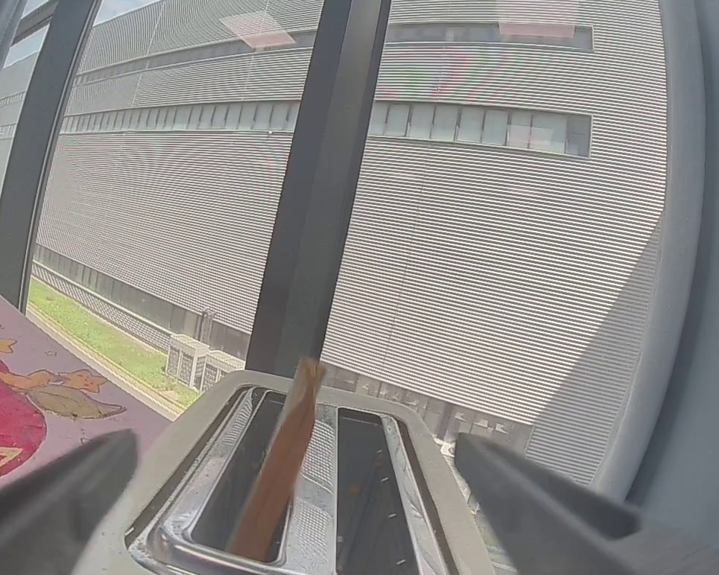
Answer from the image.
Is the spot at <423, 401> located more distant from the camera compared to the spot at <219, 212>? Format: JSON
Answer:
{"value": false}
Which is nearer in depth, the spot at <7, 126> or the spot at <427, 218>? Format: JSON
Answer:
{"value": "spot at <427, 218>"}
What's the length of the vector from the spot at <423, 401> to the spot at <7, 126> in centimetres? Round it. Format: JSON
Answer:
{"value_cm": 236}
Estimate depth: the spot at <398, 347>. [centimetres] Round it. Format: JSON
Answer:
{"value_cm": 74}
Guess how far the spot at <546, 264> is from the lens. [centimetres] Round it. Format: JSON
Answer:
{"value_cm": 64}
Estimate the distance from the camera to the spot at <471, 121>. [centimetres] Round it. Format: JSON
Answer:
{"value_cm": 68}
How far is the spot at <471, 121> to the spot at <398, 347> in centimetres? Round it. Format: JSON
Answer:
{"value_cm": 45}
